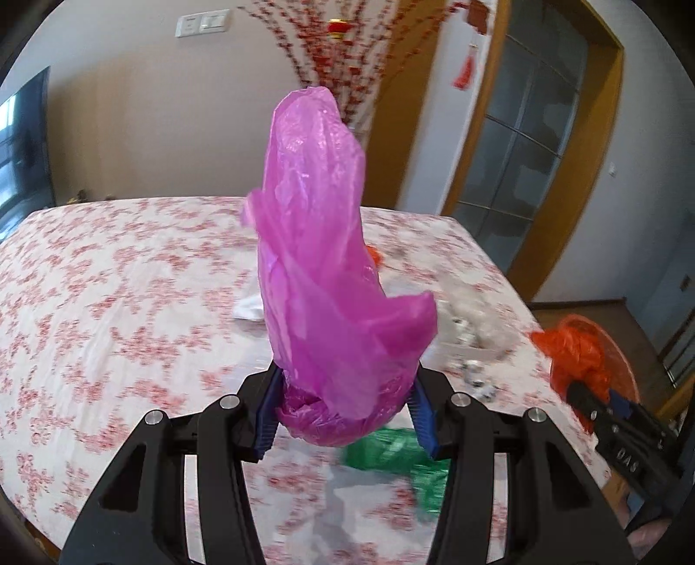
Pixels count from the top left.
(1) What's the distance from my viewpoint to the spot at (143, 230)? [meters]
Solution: about 0.335 m
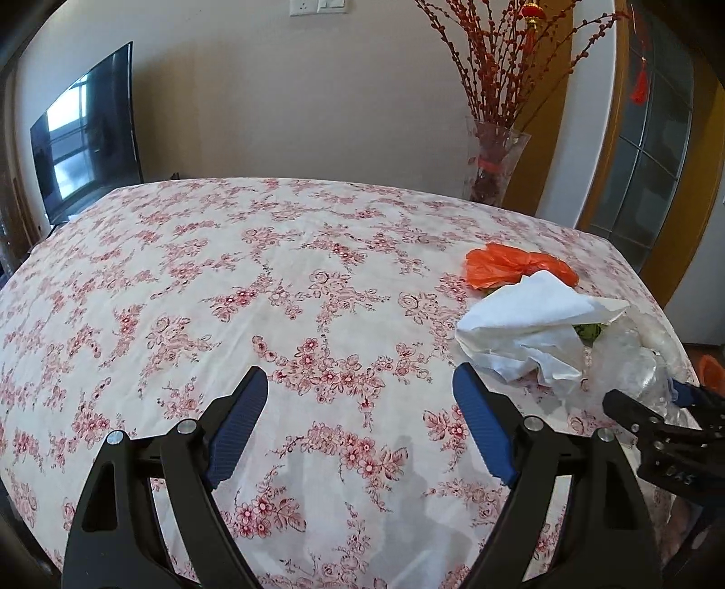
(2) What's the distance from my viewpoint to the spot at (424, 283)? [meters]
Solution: about 0.244 m
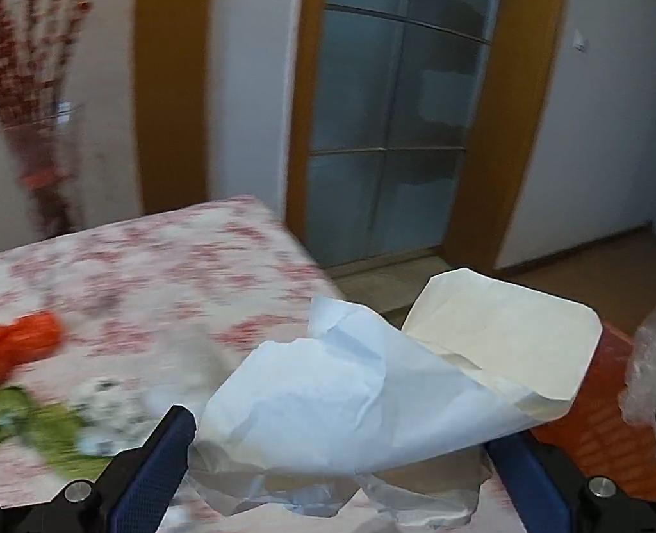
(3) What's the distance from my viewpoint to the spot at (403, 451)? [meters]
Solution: about 0.080 m
